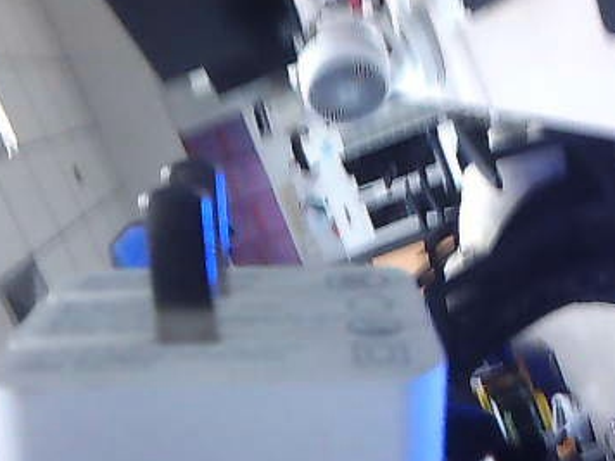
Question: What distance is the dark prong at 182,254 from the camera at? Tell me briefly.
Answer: The range from the camera to the dark prong at 182,254 is 93 mm.

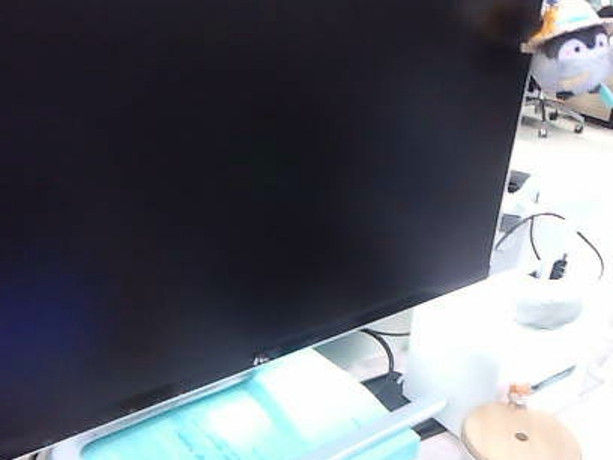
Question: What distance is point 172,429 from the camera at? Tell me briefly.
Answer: The range from the camera to point 172,429 is 549 mm.

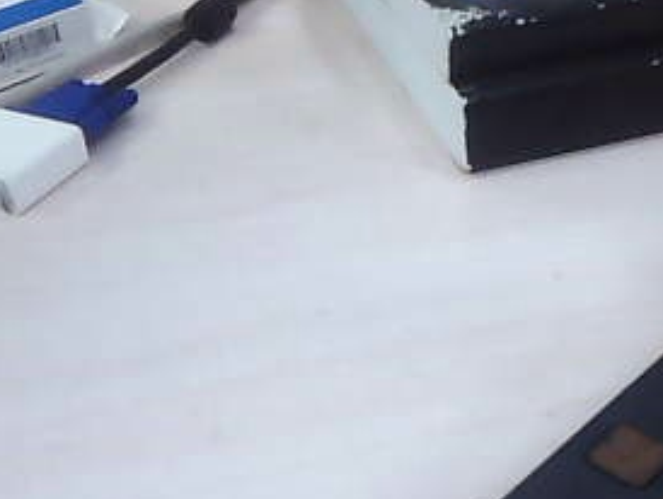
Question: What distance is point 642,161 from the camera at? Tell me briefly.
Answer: The range from the camera to point 642,161 is 383 mm.

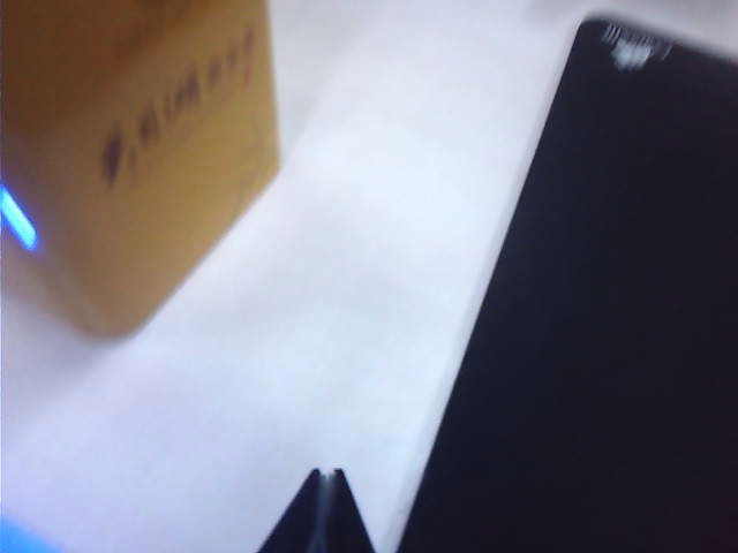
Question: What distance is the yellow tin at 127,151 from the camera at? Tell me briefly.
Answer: The range from the camera to the yellow tin at 127,151 is 109 mm.

